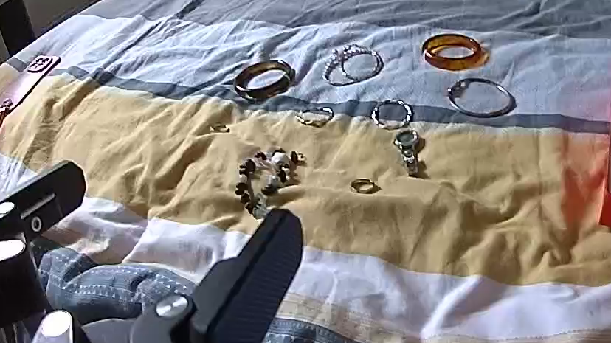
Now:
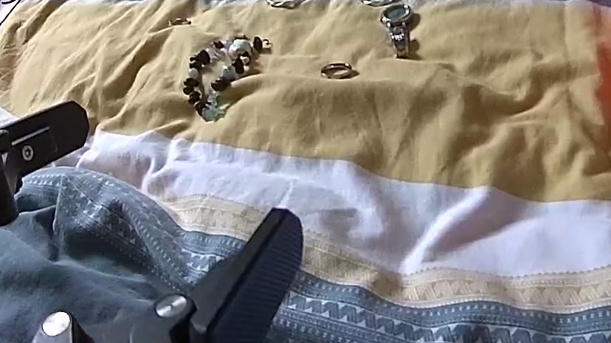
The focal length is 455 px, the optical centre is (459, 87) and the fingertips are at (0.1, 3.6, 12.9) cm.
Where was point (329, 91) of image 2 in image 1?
[360, 204]
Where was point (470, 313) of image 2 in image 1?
out of view
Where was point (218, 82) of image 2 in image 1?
[266, 189]
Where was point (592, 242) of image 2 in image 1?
[554, 315]
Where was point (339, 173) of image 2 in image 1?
[370, 266]
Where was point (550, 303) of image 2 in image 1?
out of view
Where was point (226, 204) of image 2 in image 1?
[290, 295]
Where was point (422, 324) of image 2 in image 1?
out of view
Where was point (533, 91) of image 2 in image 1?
[513, 204]
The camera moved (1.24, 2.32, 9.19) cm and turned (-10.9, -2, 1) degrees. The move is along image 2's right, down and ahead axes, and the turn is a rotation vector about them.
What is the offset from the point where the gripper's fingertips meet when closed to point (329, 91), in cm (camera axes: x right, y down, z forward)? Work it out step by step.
In image 1: (360, 204)
Lens distortion: small
With the camera's turn undone = (360, 204) rotated by (10.9, 2, -1) degrees = (380, 116)
Disparity in x = 380 - 329 = 51 px
Pixels from centre = 380 - 459 = -79 px
Depth = (focal length * move right - pixels from centre * move ahead) / disparity = (455 * 1.24 - (-79) * 9.19) / 51 = (564.2 - (-726.01)) / 51 = 1290.21 / 51 = 25.3 cm
Right of the camera ≈ -7.5 cm
Down from the camera ≈ 0.3 cm
Offset = (right, down, depth) - fingertips = (-7.5, 0.3, 25.3) - (0.1, 3.6, 12.9) = (-7.6, -3.3, 12.4) cm
Is that point where the fingertips would close? no
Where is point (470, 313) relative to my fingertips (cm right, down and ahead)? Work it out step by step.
In image 1: out of view, so can't triangulate
Depth by eye ≈ 17.2 cm
Right of the camera ≈ 0.4 cm
Down from the camera ≈ 9.4 cm
Offset = (right, down, depth) - fingertips = (0.4, 9.4, 17.2) - (0.1, 3.6, 12.9) = (0.3, 5.8, 4.3) cm
Is that point where the fingertips would close? no
